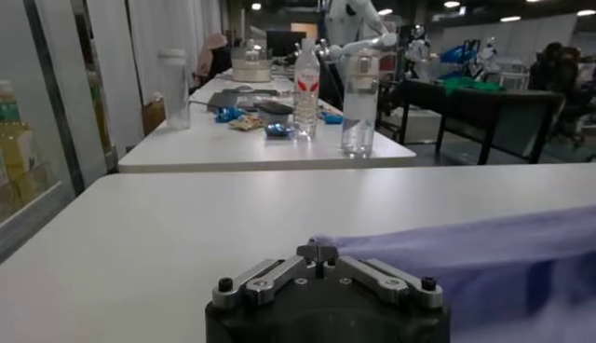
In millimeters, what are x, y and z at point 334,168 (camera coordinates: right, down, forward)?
(72, -16, 606)

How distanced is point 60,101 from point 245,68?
1.020m

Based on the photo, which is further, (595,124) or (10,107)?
(595,124)

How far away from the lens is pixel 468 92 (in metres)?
2.266

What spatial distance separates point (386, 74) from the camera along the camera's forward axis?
5026 mm

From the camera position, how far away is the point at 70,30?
1.666 meters

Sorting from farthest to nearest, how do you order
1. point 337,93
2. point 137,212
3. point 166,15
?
point 166,15 > point 337,93 > point 137,212

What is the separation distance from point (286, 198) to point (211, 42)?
168.54 inches

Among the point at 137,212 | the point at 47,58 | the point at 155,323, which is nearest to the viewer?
the point at 155,323

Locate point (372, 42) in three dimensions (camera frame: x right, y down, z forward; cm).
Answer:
(45.3, -81.1, 185.6)

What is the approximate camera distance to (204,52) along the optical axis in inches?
164.02

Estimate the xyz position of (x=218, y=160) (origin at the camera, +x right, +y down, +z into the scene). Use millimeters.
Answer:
(-150, -29, 577)

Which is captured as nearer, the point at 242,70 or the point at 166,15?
the point at 242,70

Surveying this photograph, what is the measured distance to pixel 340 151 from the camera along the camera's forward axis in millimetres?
651

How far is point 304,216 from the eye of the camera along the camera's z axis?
394mm

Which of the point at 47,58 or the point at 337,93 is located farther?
the point at 337,93

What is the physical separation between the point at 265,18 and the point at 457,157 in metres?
5.172

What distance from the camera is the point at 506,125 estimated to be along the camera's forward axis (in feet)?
8.054

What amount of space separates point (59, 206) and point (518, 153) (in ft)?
9.606

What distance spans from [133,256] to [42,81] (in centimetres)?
163.8

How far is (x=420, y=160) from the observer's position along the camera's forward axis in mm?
3102

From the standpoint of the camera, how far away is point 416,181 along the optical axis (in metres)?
0.514

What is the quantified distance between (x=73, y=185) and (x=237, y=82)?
110.7 centimetres
